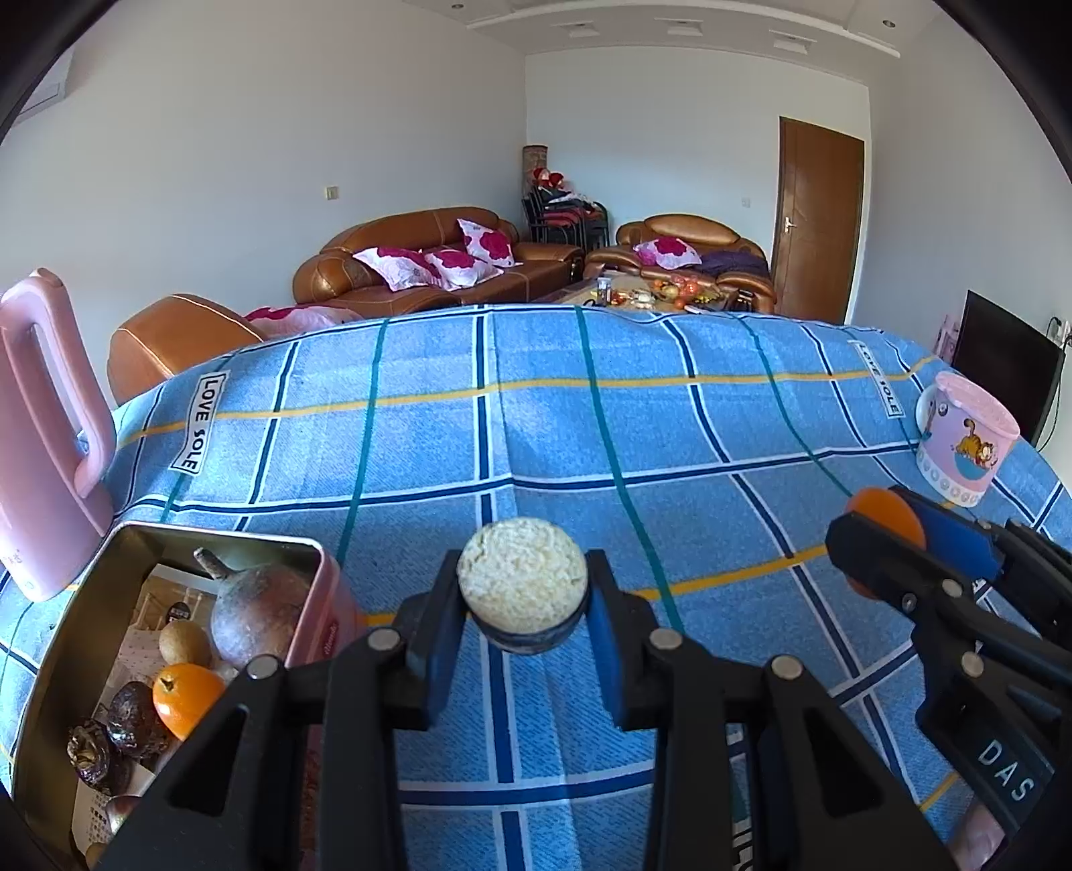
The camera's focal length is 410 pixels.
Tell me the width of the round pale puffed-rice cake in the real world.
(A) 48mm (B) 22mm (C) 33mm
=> C
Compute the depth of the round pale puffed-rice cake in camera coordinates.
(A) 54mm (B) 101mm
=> B
